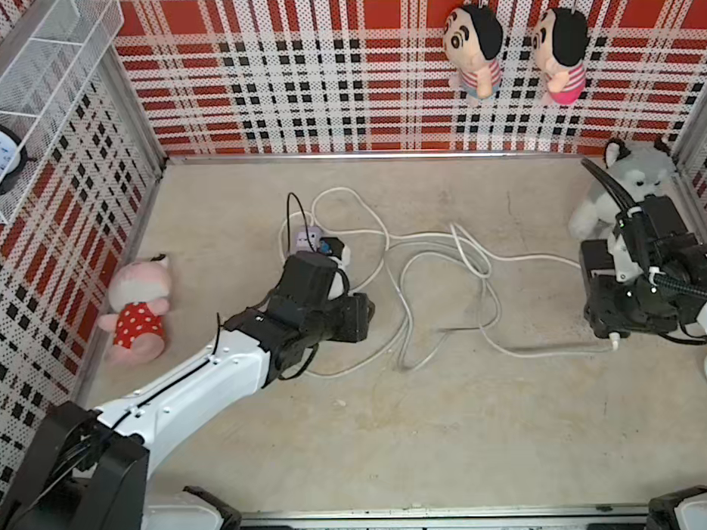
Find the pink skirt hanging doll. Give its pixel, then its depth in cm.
(560, 42), 94.2 cm
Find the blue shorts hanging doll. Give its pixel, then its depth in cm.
(472, 37), 92.6 cm
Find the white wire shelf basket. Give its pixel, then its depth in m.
(72, 43), 0.804 m
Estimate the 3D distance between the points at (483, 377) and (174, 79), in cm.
82.6
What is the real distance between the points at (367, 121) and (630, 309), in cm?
73.7
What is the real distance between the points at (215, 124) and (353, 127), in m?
0.30
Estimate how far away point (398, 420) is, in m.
0.88
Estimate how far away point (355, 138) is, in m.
1.27
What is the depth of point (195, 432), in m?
0.52
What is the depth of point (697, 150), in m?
1.22
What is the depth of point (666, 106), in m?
1.19
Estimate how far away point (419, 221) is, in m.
1.15
